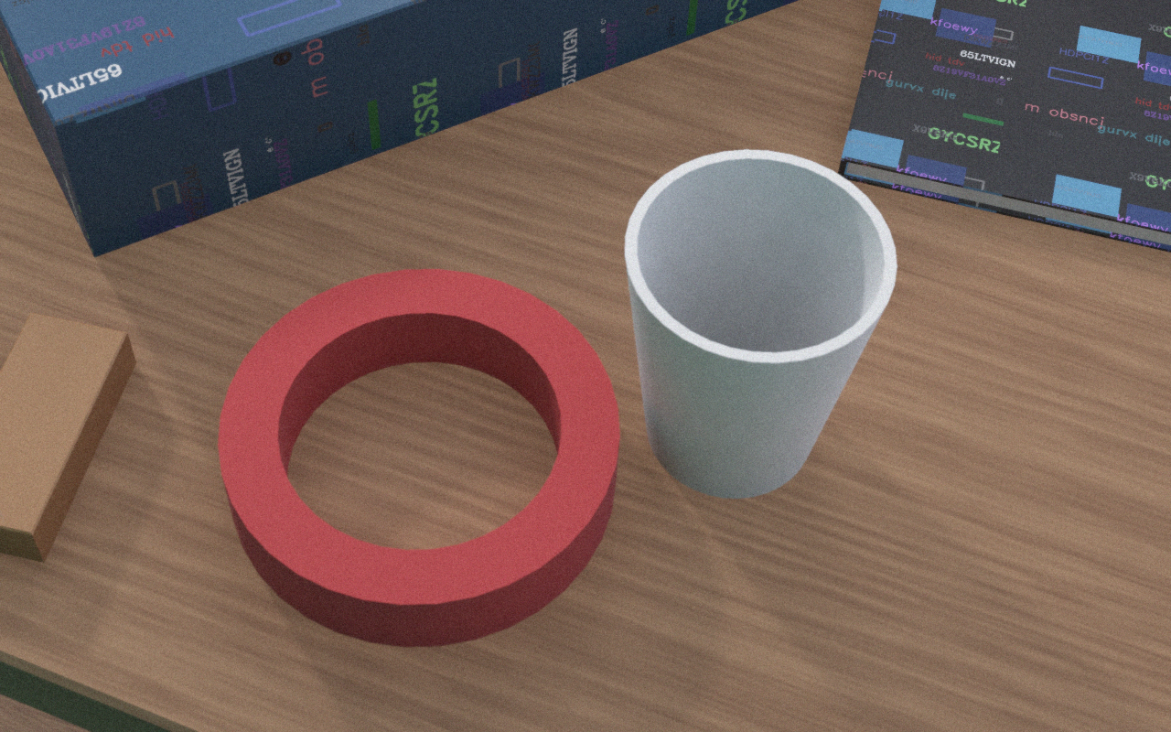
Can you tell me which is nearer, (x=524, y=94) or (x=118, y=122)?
(x=118, y=122)

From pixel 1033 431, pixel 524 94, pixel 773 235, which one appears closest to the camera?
pixel 773 235

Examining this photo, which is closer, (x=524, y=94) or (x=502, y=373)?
(x=502, y=373)

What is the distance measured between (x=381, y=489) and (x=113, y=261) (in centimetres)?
11.6

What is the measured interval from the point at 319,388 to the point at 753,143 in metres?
0.17

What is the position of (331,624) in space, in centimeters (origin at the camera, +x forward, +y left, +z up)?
(47.0, 6.6, -6.8)

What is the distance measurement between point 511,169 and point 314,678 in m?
0.18

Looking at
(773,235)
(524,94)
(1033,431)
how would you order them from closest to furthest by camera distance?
(773,235)
(1033,431)
(524,94)

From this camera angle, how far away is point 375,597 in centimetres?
45.2

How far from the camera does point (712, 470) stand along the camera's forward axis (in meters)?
0.49

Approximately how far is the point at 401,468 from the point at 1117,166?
24.5 cm

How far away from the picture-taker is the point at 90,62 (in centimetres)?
50.7

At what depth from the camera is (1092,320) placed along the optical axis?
0.54m

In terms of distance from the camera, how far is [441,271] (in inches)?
20.18

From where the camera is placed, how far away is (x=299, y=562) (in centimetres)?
45.7

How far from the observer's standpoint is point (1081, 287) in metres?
0.55

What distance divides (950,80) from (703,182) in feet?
0.50

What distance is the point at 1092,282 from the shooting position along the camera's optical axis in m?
0.55

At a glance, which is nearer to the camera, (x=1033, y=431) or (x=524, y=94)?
(x=1033, y=431)

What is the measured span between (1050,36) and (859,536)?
20.3 cm

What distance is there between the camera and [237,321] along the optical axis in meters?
0.53

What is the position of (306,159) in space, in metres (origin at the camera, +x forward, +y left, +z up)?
(0.554, 0.086, 0.064)

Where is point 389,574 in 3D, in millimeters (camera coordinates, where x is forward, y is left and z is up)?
(456, 50, -53)
